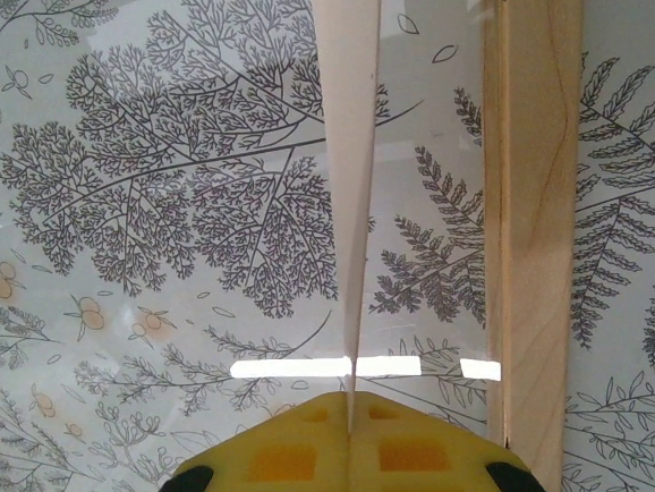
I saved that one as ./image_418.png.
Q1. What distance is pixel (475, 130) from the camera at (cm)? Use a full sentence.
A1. The depth of pixel (475, 130) is 11.6 centimetres.

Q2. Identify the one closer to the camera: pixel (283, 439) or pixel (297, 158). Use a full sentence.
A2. In this photo, of pixel (283, 439) and pixel (297, 158), the one closer to the camera is pixel (283, 439).

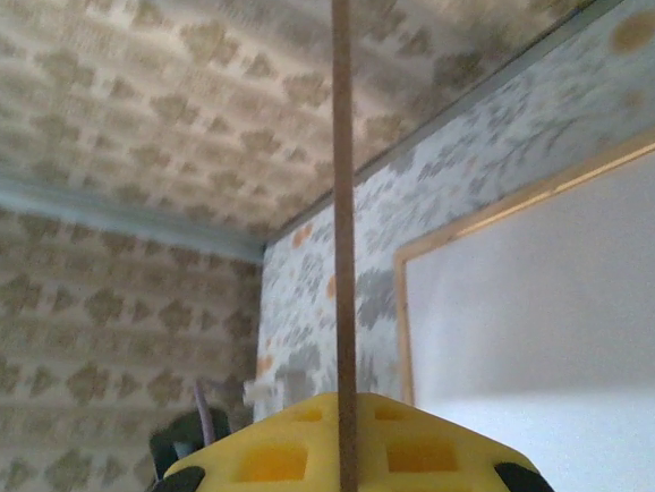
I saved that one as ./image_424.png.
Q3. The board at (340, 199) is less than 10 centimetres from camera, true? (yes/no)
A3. Yes.

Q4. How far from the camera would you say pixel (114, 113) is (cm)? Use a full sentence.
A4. The estimated depth of pixel (114, 113) from the camera is 64.2 centimetres.

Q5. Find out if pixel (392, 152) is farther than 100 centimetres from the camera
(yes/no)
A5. No.

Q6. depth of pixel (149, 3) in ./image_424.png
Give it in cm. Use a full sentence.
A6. The camera sees pixel (149, 3) in ./image_424.png at a depth of 47.5 centimetres.

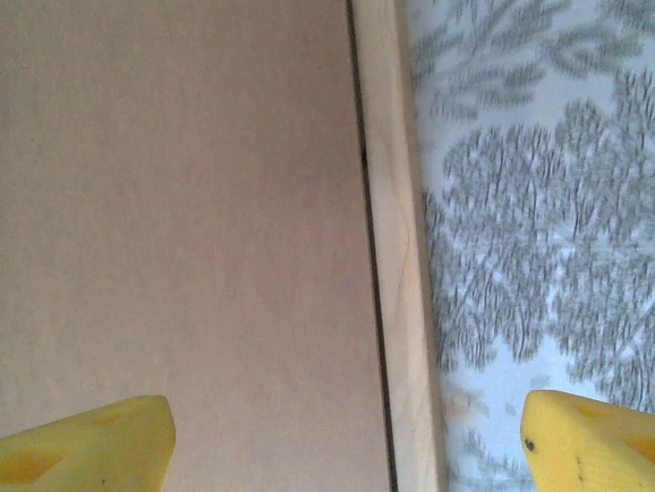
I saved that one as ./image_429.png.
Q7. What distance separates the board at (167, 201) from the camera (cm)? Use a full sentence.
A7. The camera is separated from the board at (167, 201) by 20.8 centimetres.

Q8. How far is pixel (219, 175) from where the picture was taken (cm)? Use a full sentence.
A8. Pixel (219, 175) appears at a camera distance of 19.6 centimetres.

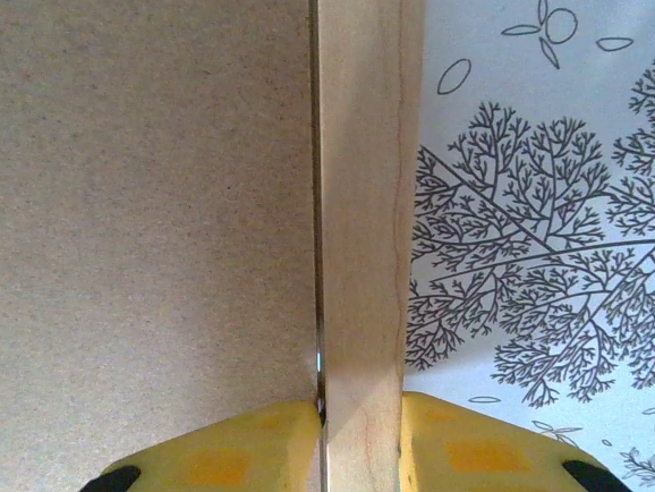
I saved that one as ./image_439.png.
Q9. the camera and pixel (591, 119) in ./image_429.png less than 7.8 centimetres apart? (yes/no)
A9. No.

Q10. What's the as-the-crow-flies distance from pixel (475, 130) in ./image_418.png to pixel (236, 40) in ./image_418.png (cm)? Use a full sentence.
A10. A straight line from pixel (475, 130) in ./image_418.png to pixel (236, 40) in ./image_418.png would be 7.2 centimetres long.

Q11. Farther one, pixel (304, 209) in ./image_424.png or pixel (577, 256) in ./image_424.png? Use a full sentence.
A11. Of pixel (304, 209) in ./image_424.png and pixel (577, 256) in ./image_424.png, the camera is farther from pixel (304, 209) in ./image_424.png.

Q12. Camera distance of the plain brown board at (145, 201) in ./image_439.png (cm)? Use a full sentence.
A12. The camera's distance to the plain brown board at (145, 201) in ./image_439.png comes out to 7.9 centimetres.

